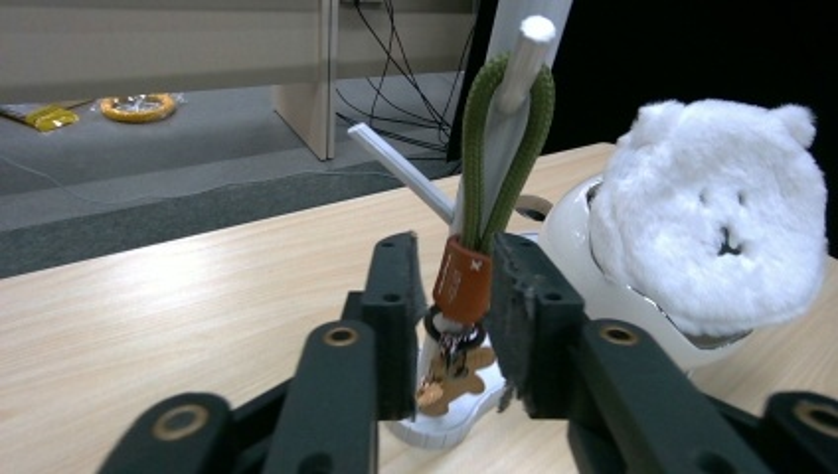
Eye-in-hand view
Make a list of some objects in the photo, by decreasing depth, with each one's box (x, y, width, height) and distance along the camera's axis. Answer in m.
yellow tape roll: [101, 93, 75, 29]; 1.838 m
white bowl: [538, 176, 211, 195]; 0.254 m
white plush bear: [589, 101, 237, 235]; 0.239 m

